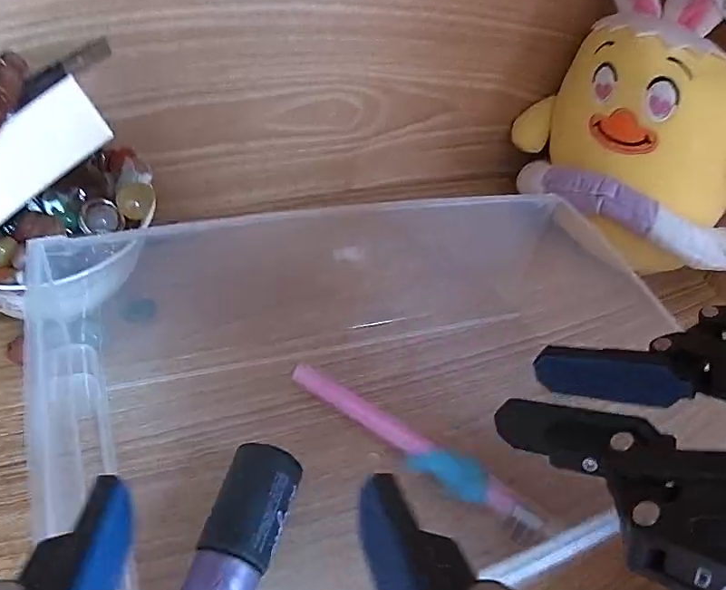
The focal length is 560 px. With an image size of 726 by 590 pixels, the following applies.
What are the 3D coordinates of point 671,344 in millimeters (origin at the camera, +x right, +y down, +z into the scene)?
(111, 14, 176)

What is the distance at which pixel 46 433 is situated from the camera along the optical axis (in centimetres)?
12.9

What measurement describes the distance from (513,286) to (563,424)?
0.544 ft

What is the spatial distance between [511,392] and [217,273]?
0.517 feet

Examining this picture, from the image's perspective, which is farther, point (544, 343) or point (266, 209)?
point (266, 209)

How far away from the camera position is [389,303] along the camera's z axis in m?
0.29

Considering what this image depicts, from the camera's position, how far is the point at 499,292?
0.32m

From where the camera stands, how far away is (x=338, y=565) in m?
0.19

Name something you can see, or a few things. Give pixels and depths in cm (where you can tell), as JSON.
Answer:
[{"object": "black-and-purple tube", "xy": [239, 543], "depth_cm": 16.3}, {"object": "yellow plush chick", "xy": [656, 162], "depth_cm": 31.0}, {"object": "clear plastic box", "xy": [67, 398]}, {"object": "blue grip", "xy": [450, 473], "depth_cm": 23.2}]

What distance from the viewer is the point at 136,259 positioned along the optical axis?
0.21 metres

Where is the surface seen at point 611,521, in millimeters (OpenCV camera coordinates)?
(78, 64, 146)

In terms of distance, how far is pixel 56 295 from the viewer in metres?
0.20

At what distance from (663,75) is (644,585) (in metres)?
0.29

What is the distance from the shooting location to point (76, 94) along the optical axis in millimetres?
196

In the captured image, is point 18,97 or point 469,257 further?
point 469,257

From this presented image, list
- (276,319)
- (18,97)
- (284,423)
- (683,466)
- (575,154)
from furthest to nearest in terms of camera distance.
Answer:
(575,154) → (276,319) → (284,423) → (18,97) → (683,466)

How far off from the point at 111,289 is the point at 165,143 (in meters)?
0.12

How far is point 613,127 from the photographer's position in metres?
0.33
